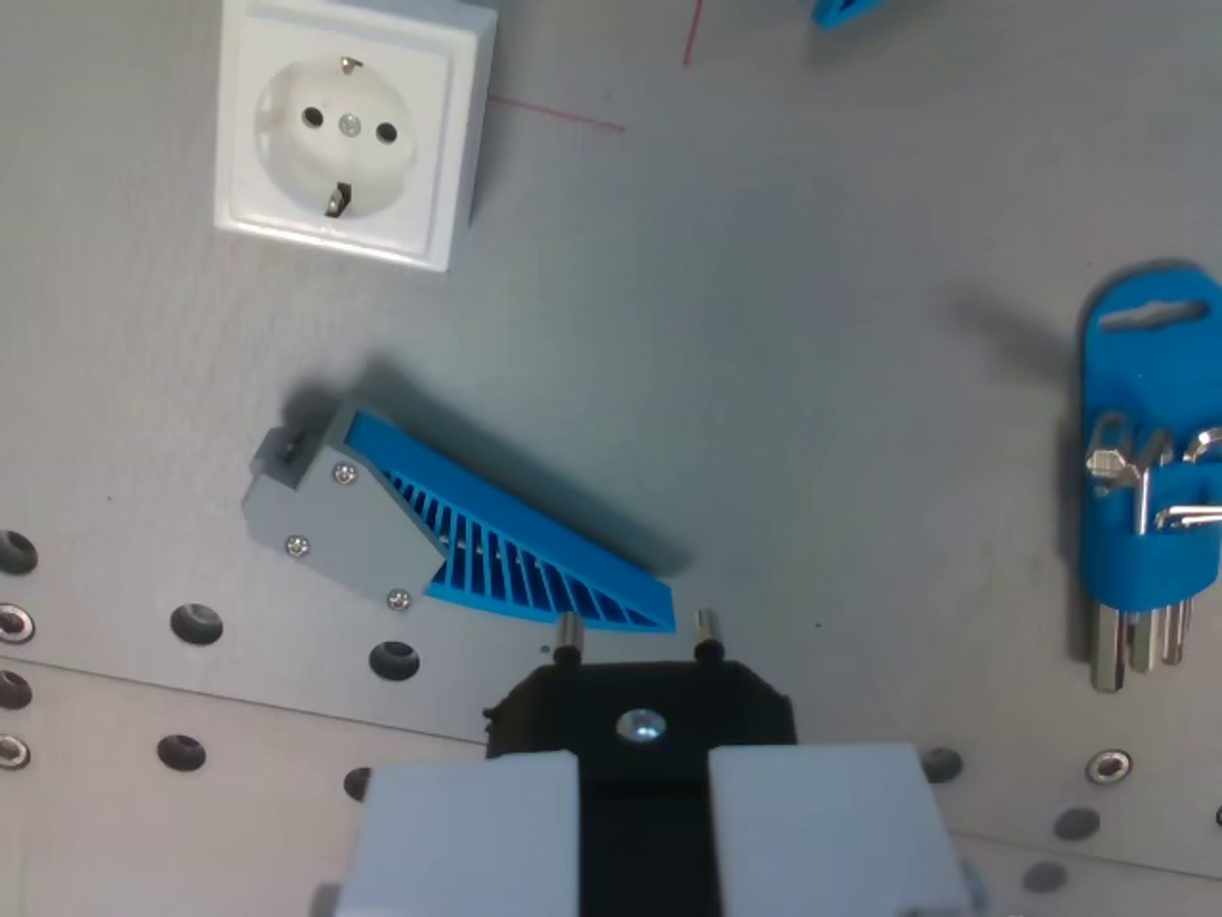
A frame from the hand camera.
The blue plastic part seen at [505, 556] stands 3.4 centimetres high.
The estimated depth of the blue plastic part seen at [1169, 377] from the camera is 36.6 centimetres.
